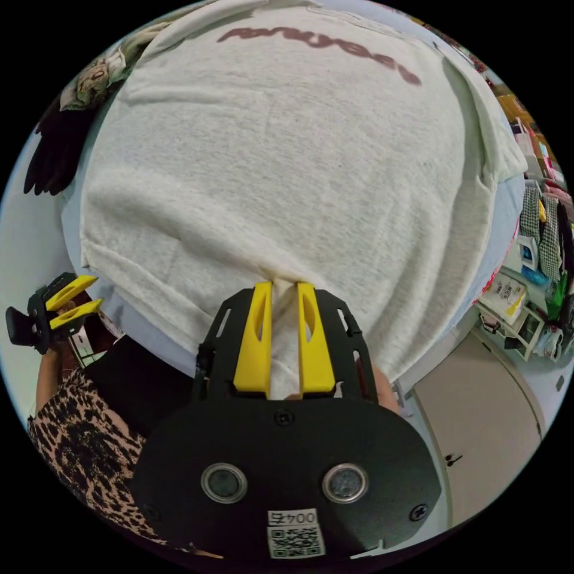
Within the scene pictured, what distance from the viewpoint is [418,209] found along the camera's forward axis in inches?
8.37

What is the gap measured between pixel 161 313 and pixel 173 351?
155mm

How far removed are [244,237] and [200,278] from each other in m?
0.113

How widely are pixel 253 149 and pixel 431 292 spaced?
0.386 metres

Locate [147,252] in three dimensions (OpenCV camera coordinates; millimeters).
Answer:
(-278, -80, 258)

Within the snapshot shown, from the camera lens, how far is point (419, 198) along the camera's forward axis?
206 millimetres

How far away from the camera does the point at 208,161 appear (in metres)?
0.205

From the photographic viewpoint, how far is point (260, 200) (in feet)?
0.764

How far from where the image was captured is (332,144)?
0.193 meters

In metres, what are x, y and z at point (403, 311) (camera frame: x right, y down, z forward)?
(0.212, 0.034, 0.254)

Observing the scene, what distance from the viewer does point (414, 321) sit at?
0.243m

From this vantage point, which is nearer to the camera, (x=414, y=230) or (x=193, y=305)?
(x=414, y=230)

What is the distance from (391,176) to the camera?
0.201 metres

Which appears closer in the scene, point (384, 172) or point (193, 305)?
point (384, 172)

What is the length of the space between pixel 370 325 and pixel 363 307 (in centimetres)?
4.5

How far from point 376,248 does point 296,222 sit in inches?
5.59

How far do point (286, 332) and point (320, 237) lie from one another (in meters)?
0.188

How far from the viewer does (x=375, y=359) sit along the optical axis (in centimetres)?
27.9

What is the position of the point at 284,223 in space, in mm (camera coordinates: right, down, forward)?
(-3, -107, 246)

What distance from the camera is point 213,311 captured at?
0.305 m
